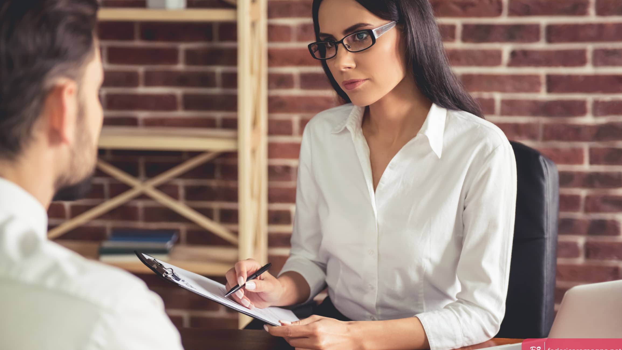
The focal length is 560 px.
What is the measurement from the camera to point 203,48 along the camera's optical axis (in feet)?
6.77

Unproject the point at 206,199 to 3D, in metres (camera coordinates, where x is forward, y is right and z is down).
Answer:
(2.15, -0.40, 0.09)

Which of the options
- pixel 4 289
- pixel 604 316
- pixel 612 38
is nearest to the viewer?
pixel 4 289

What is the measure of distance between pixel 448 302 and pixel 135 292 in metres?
0.93

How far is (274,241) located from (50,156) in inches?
61.1

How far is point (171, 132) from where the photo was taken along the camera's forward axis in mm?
1994

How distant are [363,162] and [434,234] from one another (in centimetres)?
25

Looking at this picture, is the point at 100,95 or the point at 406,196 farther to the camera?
the point at 100,95

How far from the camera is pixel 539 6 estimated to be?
75.7 inches

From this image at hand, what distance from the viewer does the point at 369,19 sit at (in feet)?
4.12

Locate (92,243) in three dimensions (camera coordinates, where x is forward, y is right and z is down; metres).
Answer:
(2.18, -0.86, 0.27)

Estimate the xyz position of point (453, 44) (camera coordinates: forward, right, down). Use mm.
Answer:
(1967, 494, -453)

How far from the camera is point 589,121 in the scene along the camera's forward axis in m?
1.95

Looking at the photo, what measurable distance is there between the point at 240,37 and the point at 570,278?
4.69ft

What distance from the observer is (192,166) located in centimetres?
213

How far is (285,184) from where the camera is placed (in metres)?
2.12

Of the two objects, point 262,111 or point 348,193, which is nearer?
point 348,193

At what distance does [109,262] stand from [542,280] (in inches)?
56.2

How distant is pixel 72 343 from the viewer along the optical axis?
1.59 ft

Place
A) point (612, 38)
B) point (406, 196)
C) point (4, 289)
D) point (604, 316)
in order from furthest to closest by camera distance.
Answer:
1. point (612, 38)
2. point (406, 196)
3. point (604, 316)
4. point (4, 289)

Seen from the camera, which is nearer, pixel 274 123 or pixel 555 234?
pixel 555 234

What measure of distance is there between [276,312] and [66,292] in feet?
2.42

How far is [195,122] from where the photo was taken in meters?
2.11
